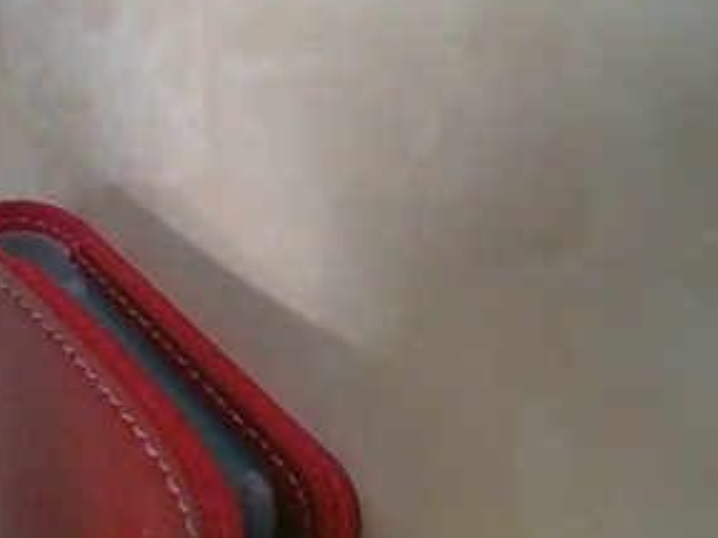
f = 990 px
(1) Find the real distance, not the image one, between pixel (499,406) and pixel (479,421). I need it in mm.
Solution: roughly 3 millimetres
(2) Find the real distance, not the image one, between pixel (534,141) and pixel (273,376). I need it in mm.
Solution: roughly 42 millimetres
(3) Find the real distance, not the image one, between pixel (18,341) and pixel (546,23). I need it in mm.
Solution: roughly 80 millimetres
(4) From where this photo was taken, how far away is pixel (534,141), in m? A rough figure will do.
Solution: 0.07 metres or so.
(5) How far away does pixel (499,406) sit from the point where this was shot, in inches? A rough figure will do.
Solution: I'd say 3 inches.
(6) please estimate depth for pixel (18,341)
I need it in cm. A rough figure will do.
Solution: I'd estimate 12 centimetres.
